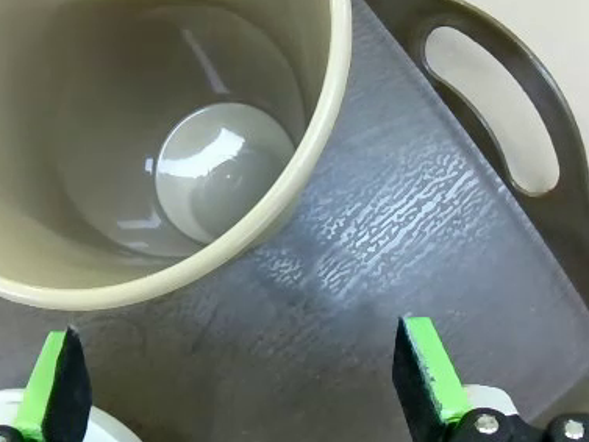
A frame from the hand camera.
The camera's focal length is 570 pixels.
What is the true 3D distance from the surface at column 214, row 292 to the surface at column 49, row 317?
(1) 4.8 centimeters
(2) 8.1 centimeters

2

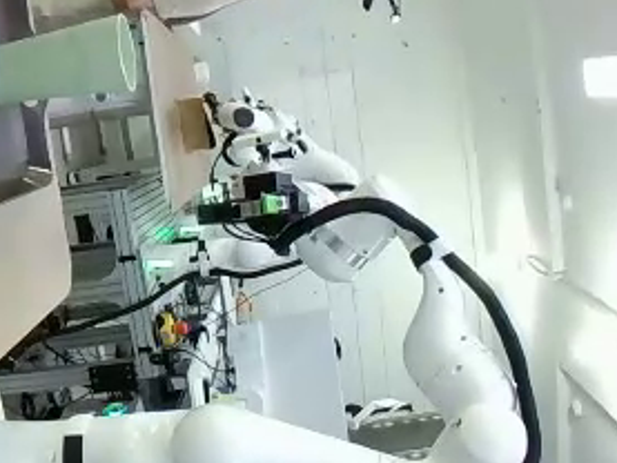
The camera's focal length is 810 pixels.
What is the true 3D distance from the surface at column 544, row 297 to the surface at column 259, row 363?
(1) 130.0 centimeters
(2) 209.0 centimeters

2

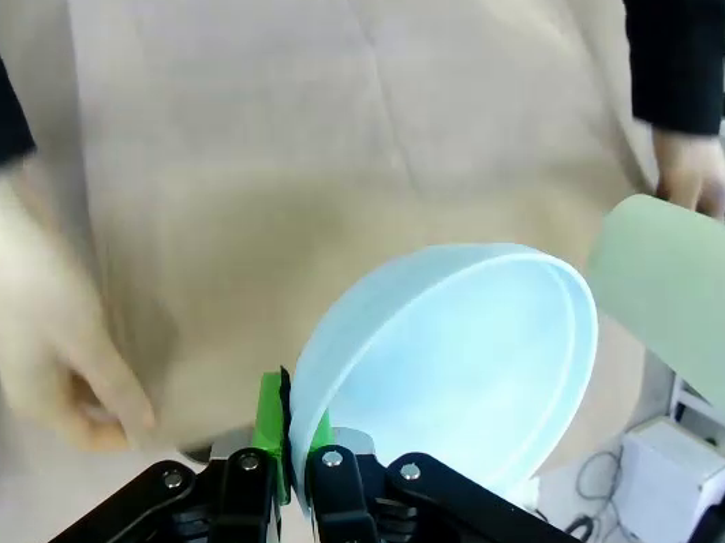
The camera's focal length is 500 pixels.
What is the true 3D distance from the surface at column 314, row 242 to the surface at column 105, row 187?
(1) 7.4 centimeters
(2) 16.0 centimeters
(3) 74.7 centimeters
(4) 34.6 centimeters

2

